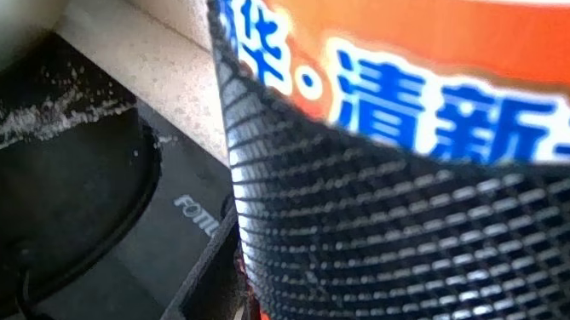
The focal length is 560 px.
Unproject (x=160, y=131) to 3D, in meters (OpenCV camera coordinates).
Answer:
(-0.055, -0.012, 0.260)

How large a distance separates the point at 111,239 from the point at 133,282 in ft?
0.081

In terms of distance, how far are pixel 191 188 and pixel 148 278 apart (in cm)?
4.7

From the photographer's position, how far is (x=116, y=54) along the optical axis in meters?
0.322

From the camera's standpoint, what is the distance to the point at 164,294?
183 mm

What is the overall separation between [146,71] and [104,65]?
2.8 cm

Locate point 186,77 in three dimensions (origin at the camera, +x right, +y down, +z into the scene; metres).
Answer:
(-0.049, -0.041, 0.294)

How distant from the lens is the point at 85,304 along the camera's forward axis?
0.185 m

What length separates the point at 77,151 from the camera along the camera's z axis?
256 mm

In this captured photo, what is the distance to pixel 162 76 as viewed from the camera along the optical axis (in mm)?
298

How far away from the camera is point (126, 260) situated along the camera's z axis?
0.198 meters

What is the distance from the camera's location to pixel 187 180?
0.752 feet

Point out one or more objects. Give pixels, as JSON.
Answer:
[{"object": "bottle", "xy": [493, 135]}]

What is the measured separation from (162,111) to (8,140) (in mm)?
69

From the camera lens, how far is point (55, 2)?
0.319 meters
